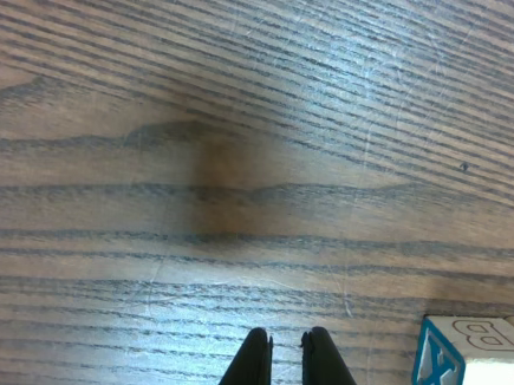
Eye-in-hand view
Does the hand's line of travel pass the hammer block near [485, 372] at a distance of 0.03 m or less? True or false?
false
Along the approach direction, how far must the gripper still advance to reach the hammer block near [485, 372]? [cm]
about 0.9 cm
